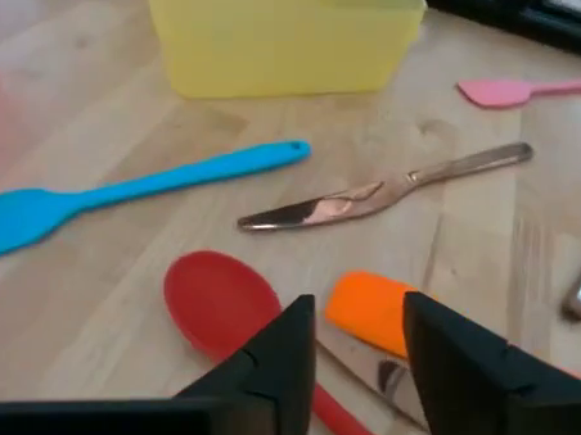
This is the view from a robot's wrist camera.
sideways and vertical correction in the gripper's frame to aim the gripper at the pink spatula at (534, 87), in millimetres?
The sideways and vertical offset from the gripper's axis to the pink spatula at (534, 87) is 181 millimetres to the right and 54 millimetres up.
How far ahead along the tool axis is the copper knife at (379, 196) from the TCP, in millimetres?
153 millimetres or so.
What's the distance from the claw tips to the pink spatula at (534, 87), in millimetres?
Distance is 350 millimetres.
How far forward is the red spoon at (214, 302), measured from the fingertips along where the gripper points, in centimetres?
That'd be 6.6 centimetres.
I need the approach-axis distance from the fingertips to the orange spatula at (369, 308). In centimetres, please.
That'd be 8.4 centimetres.
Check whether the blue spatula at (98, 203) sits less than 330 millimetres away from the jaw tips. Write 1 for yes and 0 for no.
1
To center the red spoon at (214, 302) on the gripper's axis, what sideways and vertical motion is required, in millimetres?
To line the gripper up with the red spoon at (214, 302) in its own frame, it should move 56 millimetres to the left and 35 millimetres down.
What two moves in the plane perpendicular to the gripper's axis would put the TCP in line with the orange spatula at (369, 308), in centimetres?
It's 1.5 centimetres to the right and 4.8 centimetres down.
